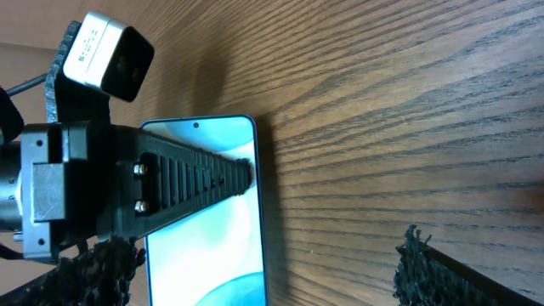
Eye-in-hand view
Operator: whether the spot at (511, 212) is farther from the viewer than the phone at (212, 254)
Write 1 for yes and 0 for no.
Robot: 0
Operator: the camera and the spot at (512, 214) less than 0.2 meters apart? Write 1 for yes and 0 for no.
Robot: 1
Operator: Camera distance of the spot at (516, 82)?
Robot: approximately 10.1 centimeters
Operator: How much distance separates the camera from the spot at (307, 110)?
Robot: approximately 16.9 centimeters
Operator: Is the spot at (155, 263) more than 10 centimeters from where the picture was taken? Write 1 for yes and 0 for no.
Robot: 1
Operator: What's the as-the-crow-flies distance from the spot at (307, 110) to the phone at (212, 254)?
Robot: approximately 10.9 centimeters
